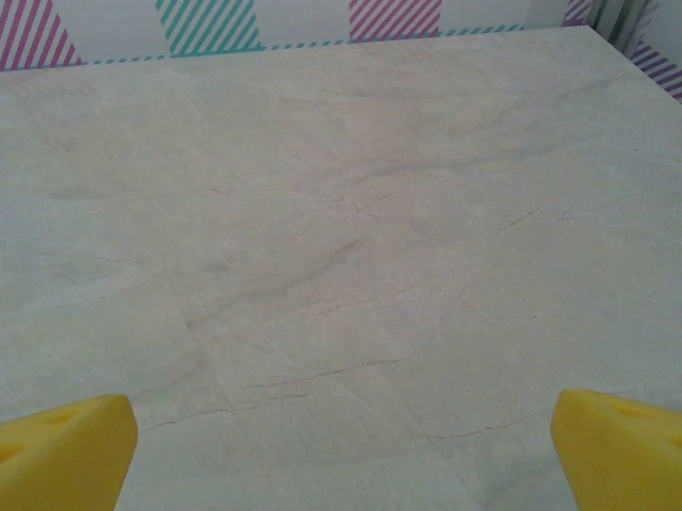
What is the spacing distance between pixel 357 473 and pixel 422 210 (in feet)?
0.462

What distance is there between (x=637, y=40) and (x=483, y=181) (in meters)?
0.292

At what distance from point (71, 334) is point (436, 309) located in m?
0.168

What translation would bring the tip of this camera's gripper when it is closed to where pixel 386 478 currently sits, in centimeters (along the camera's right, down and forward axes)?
(1.6, 4.3, 5.4)

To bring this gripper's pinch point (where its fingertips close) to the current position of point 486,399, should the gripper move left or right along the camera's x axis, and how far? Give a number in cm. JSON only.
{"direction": "right", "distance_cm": 5.8}

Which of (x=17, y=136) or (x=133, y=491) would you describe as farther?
(x=17, y=136)

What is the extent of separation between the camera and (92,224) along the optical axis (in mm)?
240

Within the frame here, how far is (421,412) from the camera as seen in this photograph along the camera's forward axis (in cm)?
16.2

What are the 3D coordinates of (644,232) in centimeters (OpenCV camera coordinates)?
(16.1, -1.3, 21.7)

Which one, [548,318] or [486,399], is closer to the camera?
[486,399]

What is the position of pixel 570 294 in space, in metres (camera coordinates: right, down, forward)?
(0.109, 0.017, 0.194)

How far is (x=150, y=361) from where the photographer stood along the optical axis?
181mm

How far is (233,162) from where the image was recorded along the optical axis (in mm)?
272

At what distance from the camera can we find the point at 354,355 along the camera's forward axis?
0.179 metres

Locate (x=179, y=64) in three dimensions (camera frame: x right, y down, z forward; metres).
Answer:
(-0.140, -0.172, 0.371)

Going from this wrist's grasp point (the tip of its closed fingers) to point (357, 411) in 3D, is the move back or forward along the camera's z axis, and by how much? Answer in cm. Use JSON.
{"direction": "forward", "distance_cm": 7.0}

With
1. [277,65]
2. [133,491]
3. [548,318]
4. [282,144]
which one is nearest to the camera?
[133,491]

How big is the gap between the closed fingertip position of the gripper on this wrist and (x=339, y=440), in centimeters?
7.2

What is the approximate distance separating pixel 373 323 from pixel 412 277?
3.3cm

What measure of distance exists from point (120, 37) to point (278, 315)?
35.5 centimetres

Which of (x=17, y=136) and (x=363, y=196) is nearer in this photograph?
(x=363, y=196)

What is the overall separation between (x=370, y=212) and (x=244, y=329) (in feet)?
0.314

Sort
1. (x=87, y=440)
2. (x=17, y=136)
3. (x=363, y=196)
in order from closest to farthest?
(x=87, y=440) → (x=363, y=196) → (x=17, y=136)

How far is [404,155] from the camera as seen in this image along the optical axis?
26.8 centimetres

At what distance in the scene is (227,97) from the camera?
1.076 ft

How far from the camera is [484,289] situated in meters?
0.198

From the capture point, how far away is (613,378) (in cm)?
16.7
